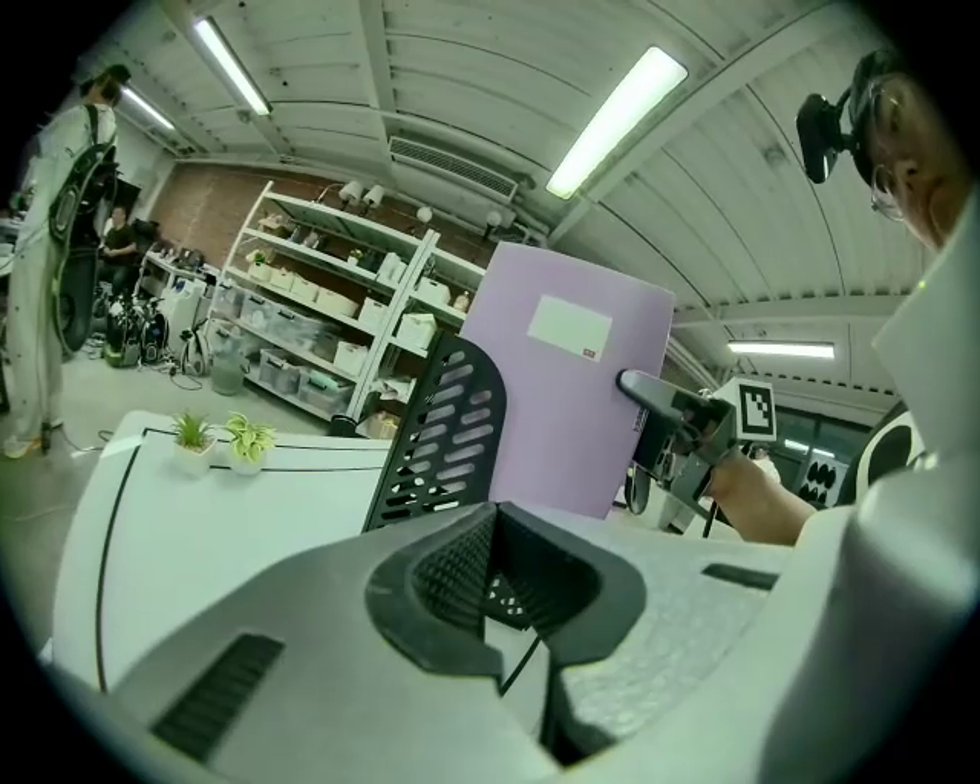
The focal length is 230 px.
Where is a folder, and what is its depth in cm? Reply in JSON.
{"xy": [571, 406], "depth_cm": 23.9}
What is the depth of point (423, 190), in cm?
200.9
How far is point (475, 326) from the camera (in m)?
0.27
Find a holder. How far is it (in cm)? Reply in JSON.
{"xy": [444, 435], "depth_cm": 25.4}
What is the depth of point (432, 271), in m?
2.41
